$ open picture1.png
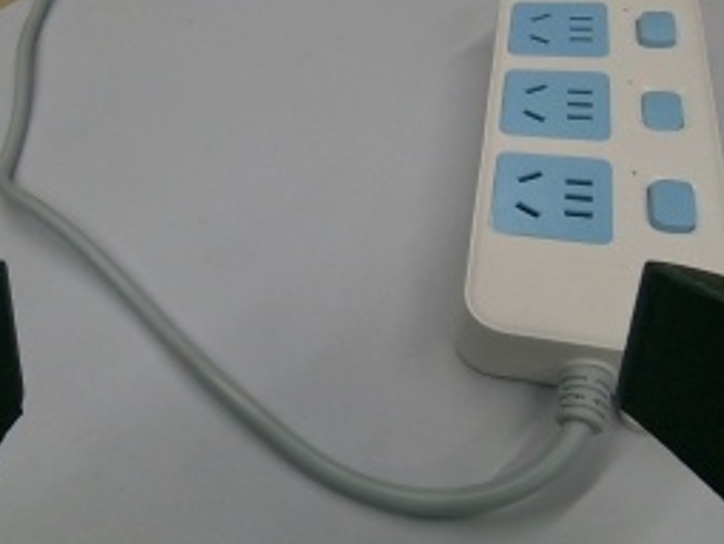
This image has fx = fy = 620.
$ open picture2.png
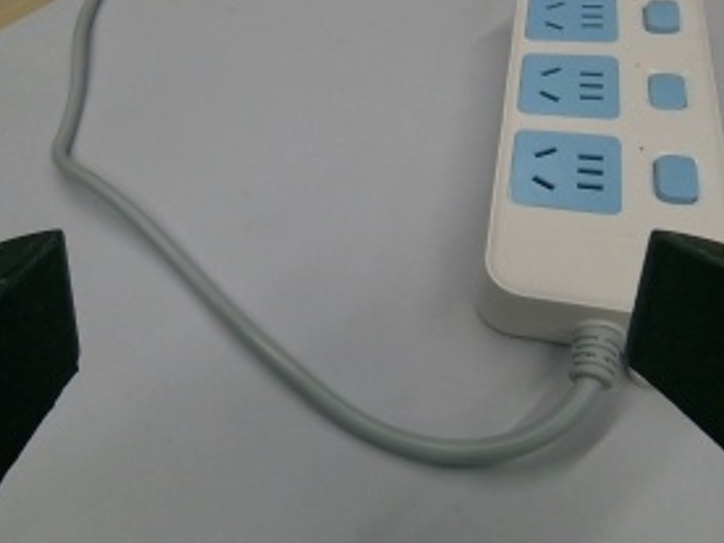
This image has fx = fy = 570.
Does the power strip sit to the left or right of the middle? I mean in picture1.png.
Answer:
right
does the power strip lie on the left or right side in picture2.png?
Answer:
right
